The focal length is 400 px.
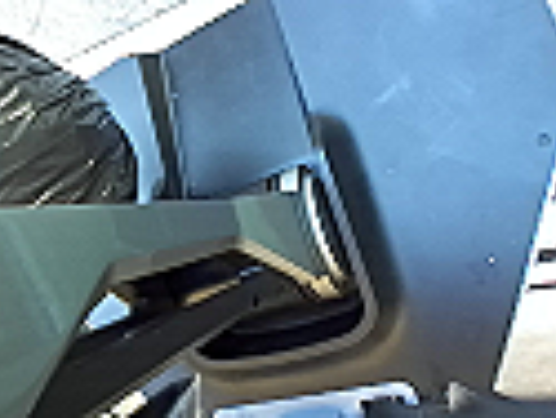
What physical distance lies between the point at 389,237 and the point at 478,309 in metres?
0.094

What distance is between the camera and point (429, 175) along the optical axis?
0.366 meters

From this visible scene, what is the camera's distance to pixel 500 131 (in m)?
0.349

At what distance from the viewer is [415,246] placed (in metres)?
0.363

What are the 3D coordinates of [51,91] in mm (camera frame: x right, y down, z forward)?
(-148, -77, 260)

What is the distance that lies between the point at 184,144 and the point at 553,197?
0.399m

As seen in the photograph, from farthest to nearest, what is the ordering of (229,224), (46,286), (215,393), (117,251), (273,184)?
(215,393)
(273,184)
(229,224)
(117,251)
(46,286)

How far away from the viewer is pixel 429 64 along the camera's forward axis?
377mm

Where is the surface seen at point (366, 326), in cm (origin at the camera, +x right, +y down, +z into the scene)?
(7.8, 10.4, 35.4)

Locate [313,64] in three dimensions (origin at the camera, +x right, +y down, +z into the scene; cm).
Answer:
(3.8, -15.3, 42.5)

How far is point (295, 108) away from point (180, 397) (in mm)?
368

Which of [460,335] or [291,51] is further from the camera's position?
[291,51]

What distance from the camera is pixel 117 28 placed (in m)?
0.820

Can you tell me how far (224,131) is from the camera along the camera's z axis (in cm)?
48.7

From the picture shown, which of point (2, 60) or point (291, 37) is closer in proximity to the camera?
point (2, 60)

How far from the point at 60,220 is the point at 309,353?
28.3 cm

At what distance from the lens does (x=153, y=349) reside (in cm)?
17.3

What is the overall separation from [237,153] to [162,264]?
30.4cm

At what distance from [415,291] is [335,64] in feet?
0.779

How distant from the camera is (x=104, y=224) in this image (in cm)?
15.7

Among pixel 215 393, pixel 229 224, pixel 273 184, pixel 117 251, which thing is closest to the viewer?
pixel 117 251

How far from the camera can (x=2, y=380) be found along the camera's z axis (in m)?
0.107

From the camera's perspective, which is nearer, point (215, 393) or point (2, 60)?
point (2, 60)
